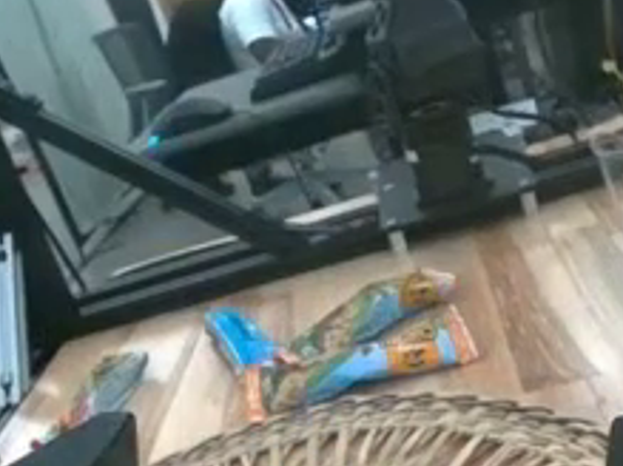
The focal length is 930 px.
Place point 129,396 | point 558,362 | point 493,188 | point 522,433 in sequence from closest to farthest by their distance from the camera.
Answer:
point 522,433
point 558,362
point 129,396
point 493,188

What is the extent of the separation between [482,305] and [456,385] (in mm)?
101

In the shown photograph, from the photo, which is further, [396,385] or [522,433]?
[396,385]

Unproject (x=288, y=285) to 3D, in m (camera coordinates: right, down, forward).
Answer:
(-0.019, 0.043, 0.750)

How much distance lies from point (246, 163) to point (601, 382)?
0.827 m

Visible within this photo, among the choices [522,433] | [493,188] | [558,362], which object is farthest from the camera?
[493,188]

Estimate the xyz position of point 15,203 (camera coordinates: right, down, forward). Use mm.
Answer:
(-243, -24, 760)

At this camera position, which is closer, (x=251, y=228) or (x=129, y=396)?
(x=129, y=396)

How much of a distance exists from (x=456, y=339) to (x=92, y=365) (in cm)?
31.5

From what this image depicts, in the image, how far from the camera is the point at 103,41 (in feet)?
17.607

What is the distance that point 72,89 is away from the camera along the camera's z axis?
17.160 feet

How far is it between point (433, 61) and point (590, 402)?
1.081ft

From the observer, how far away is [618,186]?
1.759 feet

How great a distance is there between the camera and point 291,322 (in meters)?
0.672

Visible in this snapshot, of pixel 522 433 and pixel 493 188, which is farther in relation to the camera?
pixel 493 188

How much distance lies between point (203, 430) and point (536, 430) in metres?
0.211

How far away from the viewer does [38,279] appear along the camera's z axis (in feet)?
2.555

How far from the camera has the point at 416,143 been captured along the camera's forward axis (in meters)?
0.743

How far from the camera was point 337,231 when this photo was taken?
77.1 centimetres

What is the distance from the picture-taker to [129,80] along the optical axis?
17.704 feet

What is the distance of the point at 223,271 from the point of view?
0.791m

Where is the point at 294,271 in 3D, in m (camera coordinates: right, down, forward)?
(-0.014, 0.033, 0.773)

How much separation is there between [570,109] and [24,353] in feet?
1.712
